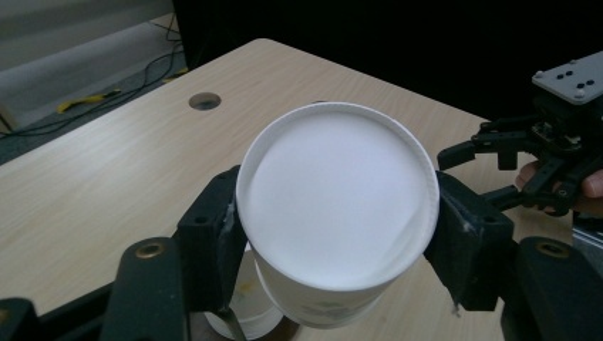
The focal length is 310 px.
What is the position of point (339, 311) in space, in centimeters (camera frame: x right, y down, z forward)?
(1.1, 4.1, 9.0)

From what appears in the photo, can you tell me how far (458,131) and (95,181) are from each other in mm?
507

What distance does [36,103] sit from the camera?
4.621 ft

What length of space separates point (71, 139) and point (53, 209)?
116mm

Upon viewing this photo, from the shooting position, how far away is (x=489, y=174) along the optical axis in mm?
419

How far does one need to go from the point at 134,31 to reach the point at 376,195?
6.943 feet

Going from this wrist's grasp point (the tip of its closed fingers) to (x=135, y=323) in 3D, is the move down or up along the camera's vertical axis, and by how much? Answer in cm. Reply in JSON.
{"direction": "down", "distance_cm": 1.7}

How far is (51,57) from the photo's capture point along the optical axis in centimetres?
145.4

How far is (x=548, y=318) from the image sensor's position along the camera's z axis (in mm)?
51

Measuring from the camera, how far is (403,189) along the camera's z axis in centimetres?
8.5

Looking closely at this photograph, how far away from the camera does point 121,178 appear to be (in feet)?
1.190

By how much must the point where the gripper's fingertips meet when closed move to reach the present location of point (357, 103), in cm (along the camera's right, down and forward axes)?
(8.3, -12.0, 39.9)

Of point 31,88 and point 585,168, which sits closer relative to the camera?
point 585,168

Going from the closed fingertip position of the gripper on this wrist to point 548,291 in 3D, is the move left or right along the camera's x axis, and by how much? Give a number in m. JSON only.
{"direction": "right", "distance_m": 0.034}

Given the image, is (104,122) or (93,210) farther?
(104,122)

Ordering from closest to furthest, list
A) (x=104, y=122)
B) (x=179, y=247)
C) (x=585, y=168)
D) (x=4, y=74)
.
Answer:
(x=179, y=247) < (x=585, y=168) < (x=104, y=122) < (x=4, y=74)

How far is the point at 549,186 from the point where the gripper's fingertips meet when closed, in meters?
0.256

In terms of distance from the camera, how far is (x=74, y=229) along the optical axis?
31.3cm

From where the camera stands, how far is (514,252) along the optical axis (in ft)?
0.225

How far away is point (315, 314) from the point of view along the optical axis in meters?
0.094

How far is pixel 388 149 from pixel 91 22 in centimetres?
170.5

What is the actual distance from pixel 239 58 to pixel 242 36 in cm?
65.5

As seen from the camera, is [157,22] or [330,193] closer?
[330,193]

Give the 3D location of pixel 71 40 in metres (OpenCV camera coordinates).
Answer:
(-0.991, -0.562, 1.317)

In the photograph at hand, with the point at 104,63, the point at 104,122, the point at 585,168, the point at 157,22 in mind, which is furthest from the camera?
the point at 157,22

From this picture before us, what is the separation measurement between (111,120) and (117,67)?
1.508 m

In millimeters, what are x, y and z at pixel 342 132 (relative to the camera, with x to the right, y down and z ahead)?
(12, -11, 90)
